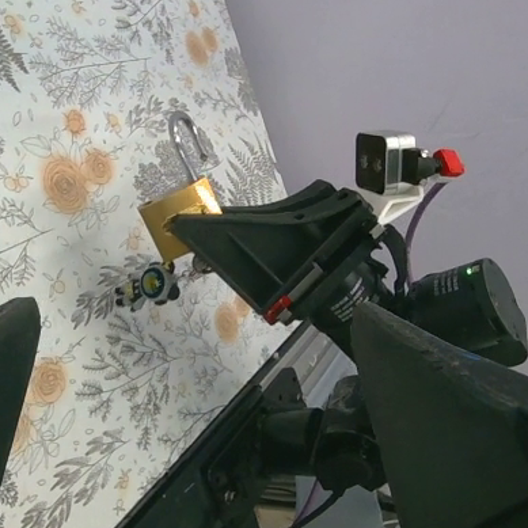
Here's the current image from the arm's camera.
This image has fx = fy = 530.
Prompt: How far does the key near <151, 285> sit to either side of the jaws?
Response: Should be 3.1 centimeters left.

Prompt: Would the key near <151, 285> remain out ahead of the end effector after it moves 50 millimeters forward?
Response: yes

